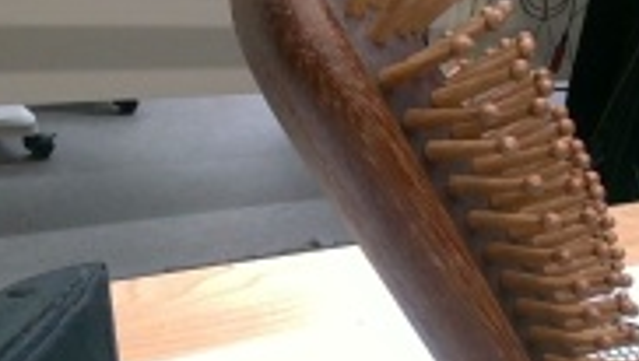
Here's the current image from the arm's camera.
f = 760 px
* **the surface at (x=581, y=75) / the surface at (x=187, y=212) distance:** 86.4 centimeters
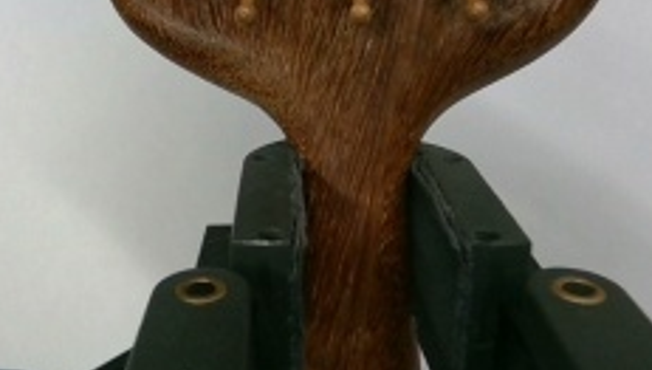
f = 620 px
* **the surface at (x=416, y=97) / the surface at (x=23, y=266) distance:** 15.2 centimeters
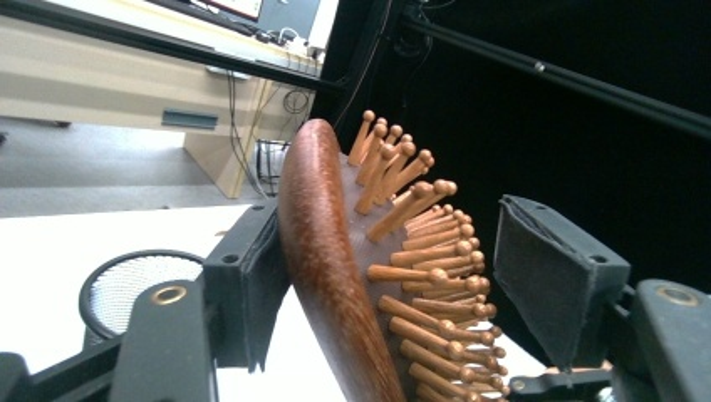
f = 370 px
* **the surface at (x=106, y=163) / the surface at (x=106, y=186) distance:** 21.1 centimeters
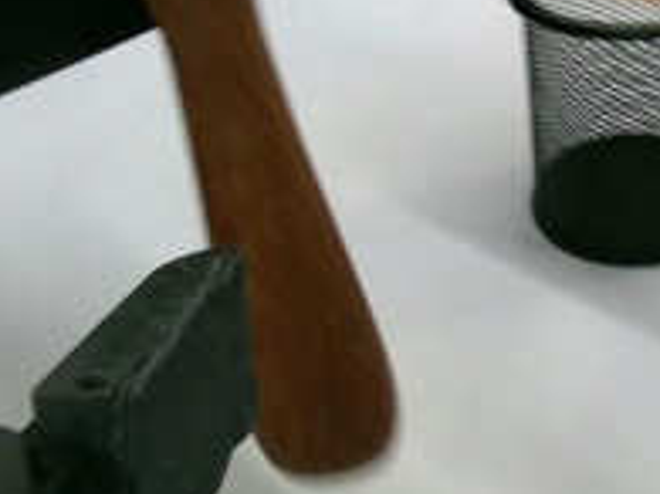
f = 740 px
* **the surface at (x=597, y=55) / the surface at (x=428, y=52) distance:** 23.0 centimeters
